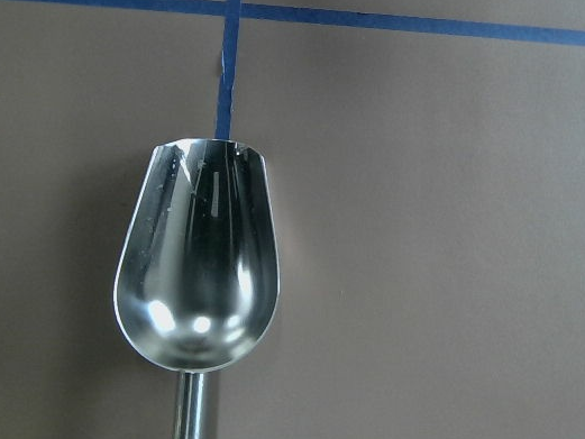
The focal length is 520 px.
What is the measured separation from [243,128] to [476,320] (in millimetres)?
209

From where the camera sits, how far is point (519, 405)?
0.355 meters

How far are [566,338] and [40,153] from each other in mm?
384

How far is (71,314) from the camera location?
360 mm

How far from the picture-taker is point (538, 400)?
1.163ft

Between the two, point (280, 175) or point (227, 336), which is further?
point (280, 175)

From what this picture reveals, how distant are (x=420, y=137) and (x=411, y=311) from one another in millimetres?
121

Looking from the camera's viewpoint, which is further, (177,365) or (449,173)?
(449,173)

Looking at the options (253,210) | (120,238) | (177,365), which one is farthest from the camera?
(120,238)

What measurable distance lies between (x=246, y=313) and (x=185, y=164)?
0.105 m

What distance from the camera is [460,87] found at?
1.168ft

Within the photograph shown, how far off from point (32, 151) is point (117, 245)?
0.087m

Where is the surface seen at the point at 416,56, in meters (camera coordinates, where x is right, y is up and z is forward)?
(0.086, 0.113, 0.357)

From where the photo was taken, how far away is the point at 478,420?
355 millimetres

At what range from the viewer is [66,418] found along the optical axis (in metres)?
0.359

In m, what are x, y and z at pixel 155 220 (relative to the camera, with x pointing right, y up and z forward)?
(-0.086, -0.001, 0.332)

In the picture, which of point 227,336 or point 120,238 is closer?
point 227,336

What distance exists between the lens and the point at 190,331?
0.323 meters

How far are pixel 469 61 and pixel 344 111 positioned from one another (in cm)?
9.5

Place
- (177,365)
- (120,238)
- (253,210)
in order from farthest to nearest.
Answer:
(120,238) > (253,210) > (177,365)

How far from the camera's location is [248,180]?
1.120 feet

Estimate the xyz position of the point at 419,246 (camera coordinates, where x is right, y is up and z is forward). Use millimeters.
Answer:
(88, -19, 356)

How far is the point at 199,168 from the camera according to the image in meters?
0.344
